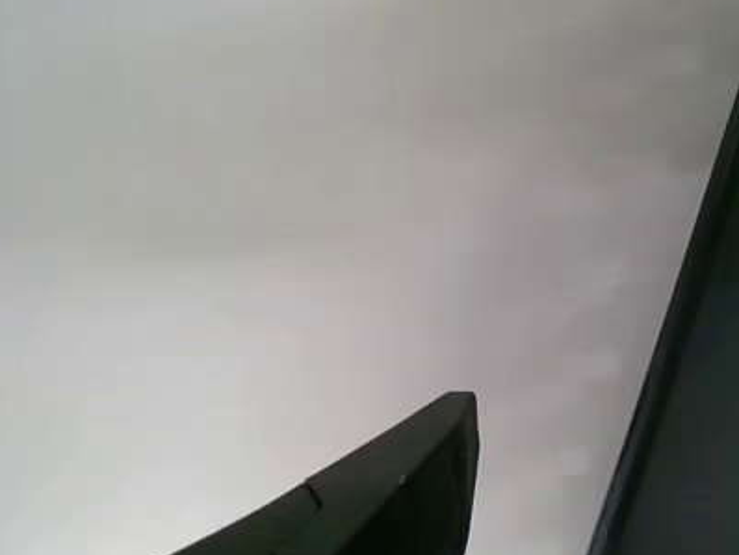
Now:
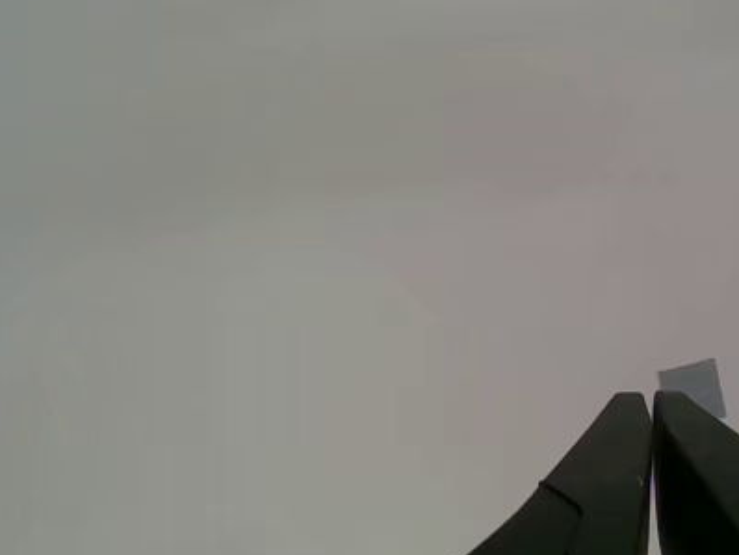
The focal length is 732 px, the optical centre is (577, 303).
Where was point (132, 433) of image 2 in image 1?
out of view
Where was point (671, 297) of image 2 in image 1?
out of view
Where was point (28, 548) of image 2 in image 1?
out of view
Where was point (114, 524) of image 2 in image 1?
out of view
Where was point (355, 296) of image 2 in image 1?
out of view
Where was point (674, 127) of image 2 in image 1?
out of view
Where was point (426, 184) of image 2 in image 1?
out of view
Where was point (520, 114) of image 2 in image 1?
out of view
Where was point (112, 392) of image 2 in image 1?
out of view
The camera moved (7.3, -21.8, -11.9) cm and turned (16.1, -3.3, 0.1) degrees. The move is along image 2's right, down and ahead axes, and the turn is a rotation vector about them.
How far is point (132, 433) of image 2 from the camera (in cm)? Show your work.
Match in image 1: out of view, so can't triangulate
Estimated depth ≈ 34.2 cm
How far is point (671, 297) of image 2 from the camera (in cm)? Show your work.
Match in image 1: out of view, so can't triangulate
Estimated depth ≈ 30.6 cm
